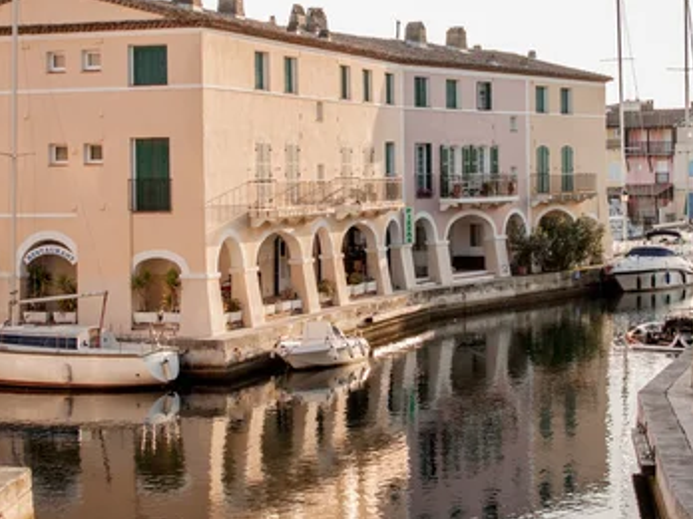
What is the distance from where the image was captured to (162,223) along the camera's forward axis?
37.9 meters

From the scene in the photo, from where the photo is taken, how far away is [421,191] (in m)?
53.5

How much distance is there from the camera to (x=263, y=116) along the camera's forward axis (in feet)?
136

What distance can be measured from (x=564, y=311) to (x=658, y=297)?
22.2 ft

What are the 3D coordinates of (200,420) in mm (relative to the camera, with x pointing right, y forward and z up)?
(-3410, 30959, -3763)

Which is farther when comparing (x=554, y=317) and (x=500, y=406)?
(x=554, y=317)

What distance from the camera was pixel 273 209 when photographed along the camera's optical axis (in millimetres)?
40830

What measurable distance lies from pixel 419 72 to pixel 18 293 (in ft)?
69.4

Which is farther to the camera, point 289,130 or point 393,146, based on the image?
point 393,146

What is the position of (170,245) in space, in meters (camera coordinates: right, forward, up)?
(-5.04, 37.88, 0.41)

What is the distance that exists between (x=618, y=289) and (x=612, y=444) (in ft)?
104

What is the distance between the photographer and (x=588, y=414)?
99.9ft

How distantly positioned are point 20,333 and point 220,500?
1341 centimetres

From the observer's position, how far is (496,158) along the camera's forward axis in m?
57.2

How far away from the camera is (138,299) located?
38417mm

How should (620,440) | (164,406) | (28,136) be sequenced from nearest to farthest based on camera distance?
(620,440) < (164,406) < (28,136)

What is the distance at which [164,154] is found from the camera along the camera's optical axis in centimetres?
3809

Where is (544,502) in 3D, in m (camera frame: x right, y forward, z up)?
(3.44, 22.73, -4.22)

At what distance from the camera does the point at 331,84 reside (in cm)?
4632

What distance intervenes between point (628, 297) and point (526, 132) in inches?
342

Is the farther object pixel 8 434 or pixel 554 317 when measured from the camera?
pixel 554 317

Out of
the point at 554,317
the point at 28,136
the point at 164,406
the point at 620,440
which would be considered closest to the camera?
the point at 620,440

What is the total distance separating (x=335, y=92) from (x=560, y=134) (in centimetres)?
1720
